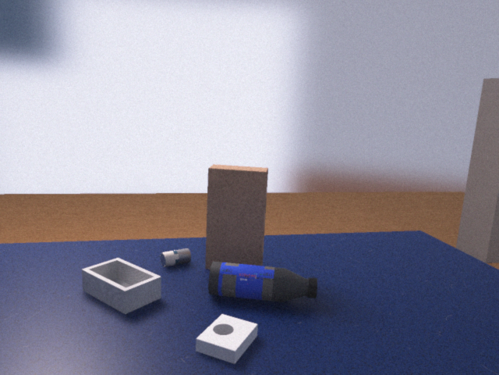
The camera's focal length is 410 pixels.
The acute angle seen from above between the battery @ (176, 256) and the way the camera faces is 56 degrees.
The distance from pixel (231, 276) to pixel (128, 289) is 14.8cm.
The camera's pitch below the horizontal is 12 degrees.
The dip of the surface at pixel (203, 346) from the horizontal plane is 90 degrees.
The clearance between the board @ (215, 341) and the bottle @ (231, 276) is 6.4cm.
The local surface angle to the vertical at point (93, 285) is 0 degrees.
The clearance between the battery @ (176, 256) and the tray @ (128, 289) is 7.6cm.
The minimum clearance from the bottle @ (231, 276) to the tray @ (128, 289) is 7.1cm.
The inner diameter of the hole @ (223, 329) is 2.6cm.
